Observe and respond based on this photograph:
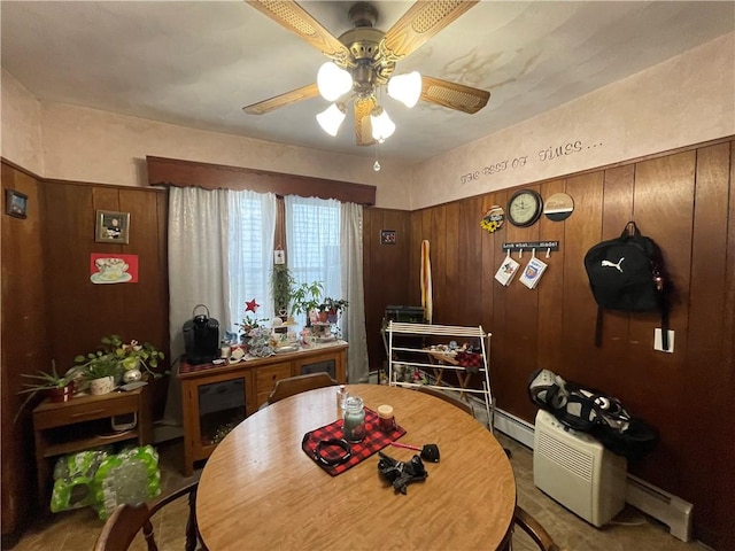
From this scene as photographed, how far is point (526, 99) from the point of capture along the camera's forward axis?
2000 mm

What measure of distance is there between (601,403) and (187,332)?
2782 mm

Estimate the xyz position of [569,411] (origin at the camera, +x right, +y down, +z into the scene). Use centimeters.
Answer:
(120, 81, 180)

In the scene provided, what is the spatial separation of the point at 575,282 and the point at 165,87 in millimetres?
2914

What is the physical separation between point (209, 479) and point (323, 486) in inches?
15.8

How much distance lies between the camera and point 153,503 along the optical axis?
1.01 m

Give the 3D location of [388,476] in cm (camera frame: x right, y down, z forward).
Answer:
(7, 70, 105)

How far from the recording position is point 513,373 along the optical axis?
8.11 ft

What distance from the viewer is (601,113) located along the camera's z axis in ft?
6.18

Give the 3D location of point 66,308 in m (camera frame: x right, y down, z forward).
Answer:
(-2.11, 0.23, 2.11)

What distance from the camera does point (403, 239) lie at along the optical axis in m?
3.48

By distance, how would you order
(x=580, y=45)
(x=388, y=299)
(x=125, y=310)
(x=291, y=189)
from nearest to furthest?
(x=580, y=45) → (x=125, y=310) → (x=291, y=189) → (x=388, y=299)

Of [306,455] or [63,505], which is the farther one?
[63,505]

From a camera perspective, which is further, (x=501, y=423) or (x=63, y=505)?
(x=501, y=423)

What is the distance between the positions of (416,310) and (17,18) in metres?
3.04

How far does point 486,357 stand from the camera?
261cm

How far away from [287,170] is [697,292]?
2943 millimetres

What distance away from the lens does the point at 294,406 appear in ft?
5.21

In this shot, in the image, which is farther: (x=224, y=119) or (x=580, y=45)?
(x=224, y=119)

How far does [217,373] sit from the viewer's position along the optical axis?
2.13m

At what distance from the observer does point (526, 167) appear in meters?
2.33

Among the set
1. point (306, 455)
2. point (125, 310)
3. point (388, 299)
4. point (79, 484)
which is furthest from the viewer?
point (388, 299)

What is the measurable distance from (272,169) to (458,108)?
71.9 inches
